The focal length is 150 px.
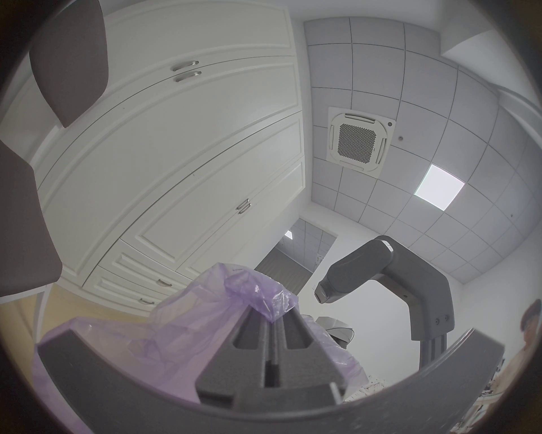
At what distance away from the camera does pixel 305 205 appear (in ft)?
10.672

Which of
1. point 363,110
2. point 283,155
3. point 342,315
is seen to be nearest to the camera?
point 283,155

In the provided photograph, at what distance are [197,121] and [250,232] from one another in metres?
0.866

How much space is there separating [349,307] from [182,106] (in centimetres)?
285.3

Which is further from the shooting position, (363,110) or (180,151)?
(363,110)

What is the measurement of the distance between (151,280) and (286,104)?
52.48 inches

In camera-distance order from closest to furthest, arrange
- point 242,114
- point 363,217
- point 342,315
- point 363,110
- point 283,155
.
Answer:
point 242,114
point 283,155
point 363,110
point 342,315
point 363,217

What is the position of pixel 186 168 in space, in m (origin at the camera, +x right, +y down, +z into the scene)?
(-0.375, -0.215, 0.573)

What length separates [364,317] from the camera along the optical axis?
174.4 cm

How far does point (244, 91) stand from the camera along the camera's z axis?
1.869 ft

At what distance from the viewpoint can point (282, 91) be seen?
0.719 m

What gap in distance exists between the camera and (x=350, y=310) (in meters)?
1.879

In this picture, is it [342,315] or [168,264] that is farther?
[342,315]

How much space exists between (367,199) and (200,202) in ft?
8.305

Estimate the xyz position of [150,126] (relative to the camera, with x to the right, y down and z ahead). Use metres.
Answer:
(-0.436, -0.331, 0.382)

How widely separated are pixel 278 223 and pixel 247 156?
1940 millimetres

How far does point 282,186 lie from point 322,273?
1754 mm

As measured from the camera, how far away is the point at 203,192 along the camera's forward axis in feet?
2.287

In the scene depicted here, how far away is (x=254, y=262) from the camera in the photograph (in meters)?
2.653

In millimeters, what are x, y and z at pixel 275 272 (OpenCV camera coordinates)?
(218, 2592, 6705)

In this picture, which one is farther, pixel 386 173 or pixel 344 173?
pixel 344 173

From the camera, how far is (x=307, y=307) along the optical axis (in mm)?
2100

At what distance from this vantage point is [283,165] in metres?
1.084
